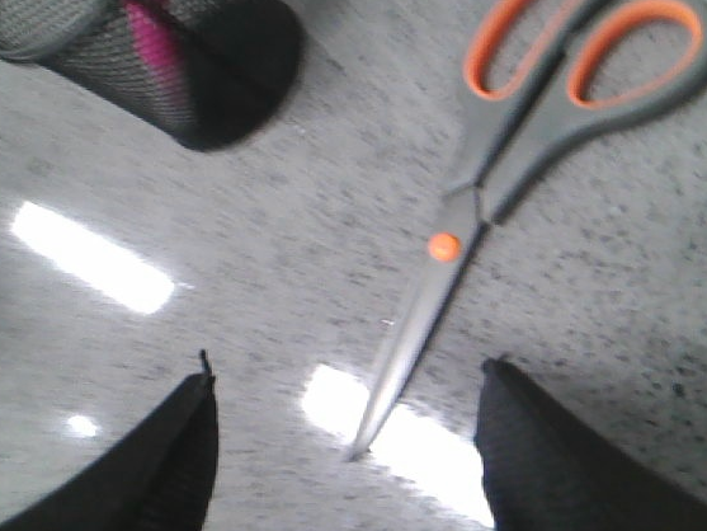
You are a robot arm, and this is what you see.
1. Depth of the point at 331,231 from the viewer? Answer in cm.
24.0 centimeters.
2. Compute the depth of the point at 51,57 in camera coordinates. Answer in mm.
204 millimeters.
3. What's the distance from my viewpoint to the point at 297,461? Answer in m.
0.225 meters.
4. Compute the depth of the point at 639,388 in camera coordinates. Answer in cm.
18.3 centimeters.
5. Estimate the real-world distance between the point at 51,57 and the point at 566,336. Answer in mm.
189 millimeters.
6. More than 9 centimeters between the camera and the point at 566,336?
Yes.
